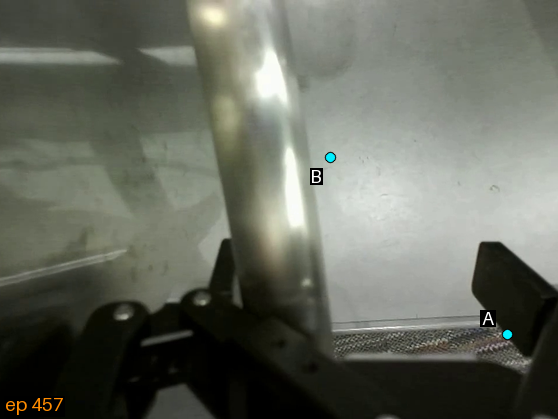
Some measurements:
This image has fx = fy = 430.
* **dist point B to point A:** 73.9 centimeters
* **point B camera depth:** 86.3 centimeters
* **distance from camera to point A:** 13.9 centimeters
